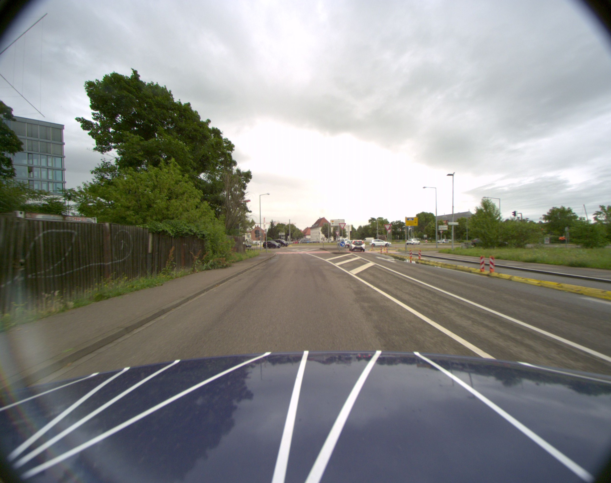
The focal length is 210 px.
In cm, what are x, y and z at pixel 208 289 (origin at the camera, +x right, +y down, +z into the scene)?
(-336, 157, 735)

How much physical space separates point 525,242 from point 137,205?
34827 millimetres

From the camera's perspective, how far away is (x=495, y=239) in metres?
24.5

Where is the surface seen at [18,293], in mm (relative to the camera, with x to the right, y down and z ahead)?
(-5666, 982, 4220)

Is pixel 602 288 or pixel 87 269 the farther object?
pixel 602 288

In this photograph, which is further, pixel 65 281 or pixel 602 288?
pixel 602 288

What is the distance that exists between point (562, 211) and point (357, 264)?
96.9 metres

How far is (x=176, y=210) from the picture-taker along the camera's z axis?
12729 millimetres

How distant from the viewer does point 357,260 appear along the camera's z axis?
16.0 m

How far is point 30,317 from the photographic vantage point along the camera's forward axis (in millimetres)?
4361

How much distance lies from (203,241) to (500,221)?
1206 inches

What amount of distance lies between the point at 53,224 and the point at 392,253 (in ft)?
84.2

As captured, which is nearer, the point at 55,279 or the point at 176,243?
the point at 55,279

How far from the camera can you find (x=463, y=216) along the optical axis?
2899 inches

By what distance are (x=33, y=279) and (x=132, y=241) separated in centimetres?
281

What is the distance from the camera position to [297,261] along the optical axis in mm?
17674

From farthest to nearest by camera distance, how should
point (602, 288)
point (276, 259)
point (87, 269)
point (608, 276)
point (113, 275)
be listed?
1. point (276, 259)
2. point (608, 276)
3. point (602, 288)
4. point (113, 275)
5. point (87, 269)

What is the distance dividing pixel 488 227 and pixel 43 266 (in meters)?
34.3

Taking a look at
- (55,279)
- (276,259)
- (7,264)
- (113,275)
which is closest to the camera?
(7,264)

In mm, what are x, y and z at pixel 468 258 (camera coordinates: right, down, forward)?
(12092, 1100, 15984)

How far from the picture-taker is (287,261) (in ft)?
58.6

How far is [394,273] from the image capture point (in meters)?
10.00

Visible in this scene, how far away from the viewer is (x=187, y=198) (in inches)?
573
